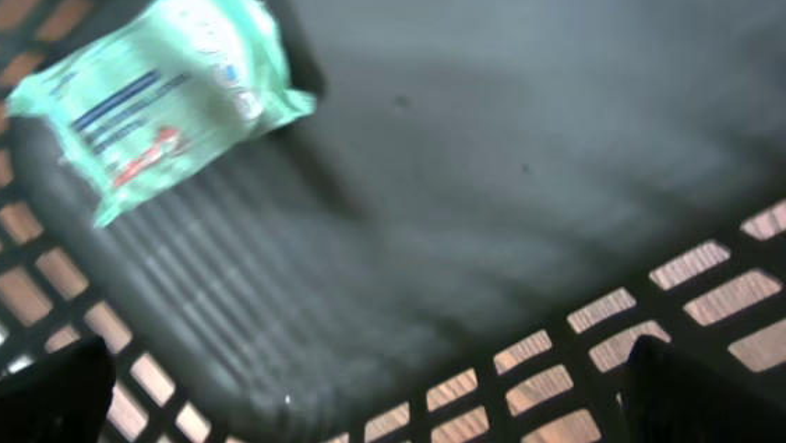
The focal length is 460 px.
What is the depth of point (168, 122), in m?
0.197
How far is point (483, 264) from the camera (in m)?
0.213
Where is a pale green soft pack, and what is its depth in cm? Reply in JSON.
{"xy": [173, 90], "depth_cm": 19.4}
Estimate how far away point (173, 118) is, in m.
0.197
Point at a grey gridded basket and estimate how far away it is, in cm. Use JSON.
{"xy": [539, 141], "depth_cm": 19.6}
